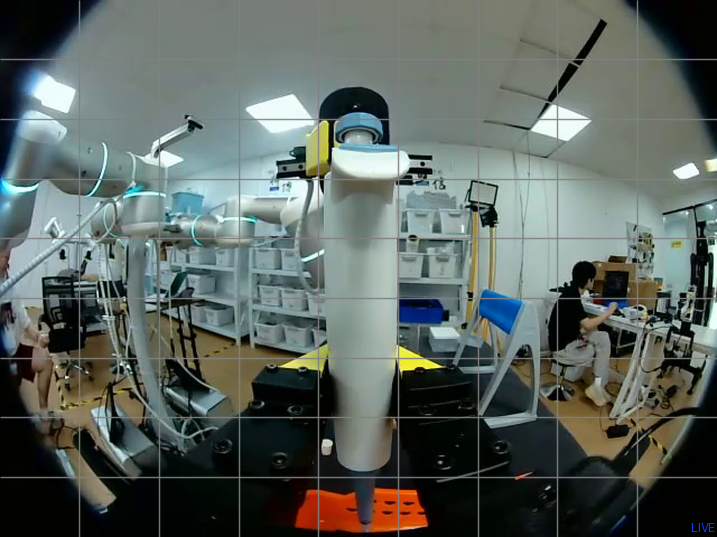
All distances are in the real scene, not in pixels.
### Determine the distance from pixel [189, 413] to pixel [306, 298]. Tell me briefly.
1.66 metres or so.

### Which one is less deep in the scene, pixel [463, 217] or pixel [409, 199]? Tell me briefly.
Pixel [463, 217].

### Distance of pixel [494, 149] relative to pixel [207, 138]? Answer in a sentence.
My estimate is 3.80 metres.

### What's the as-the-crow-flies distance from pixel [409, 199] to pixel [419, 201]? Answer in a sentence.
My estimate is 0.12 metres.

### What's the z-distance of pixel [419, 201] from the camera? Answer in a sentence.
It's roughly 2.66 metres from the lens.

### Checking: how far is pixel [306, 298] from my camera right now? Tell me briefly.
2.35 metres, roughly.

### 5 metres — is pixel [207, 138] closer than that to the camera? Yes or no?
yes

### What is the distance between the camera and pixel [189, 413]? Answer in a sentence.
I'd say 0.77 metres.

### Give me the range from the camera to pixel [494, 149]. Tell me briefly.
Approximately 2.49 metres.

